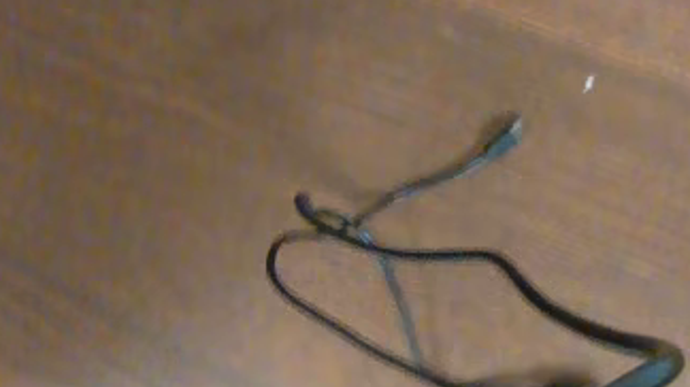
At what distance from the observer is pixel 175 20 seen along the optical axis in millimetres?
418

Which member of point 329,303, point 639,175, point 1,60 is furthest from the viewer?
point 1,60

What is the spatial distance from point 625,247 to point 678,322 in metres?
0.048

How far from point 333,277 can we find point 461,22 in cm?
15.5

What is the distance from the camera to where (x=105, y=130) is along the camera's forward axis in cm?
42.2

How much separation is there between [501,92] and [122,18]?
220 millimetres

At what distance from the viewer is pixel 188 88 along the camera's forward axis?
1.353ft

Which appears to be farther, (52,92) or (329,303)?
(52,92)

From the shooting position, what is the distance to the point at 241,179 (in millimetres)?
399

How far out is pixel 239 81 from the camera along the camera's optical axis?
40.5 centimetres

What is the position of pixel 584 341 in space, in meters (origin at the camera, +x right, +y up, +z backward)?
(0.126, -0.077, -0.345)

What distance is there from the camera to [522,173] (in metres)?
0.362

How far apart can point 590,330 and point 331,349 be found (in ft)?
0.460

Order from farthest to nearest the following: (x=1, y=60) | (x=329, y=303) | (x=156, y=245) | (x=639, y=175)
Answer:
1. (x=1, y=60)
2. (x=156, y=245)
3. (x=329, y=303)
4. (x=639, y=175)

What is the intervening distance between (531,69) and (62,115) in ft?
0.874

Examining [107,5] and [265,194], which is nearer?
[265,194]

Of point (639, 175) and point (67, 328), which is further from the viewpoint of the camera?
point (67, 328)

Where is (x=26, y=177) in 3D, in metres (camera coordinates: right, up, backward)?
(-0.179, 0.008, -0.431)

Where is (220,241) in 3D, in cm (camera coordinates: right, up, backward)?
(-6.7, -2.7, -39.9)

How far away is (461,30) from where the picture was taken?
1.241ft

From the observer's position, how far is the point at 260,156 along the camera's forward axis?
1.306ft

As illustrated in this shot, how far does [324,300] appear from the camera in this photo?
381 millimetres

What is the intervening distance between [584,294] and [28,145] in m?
0.325
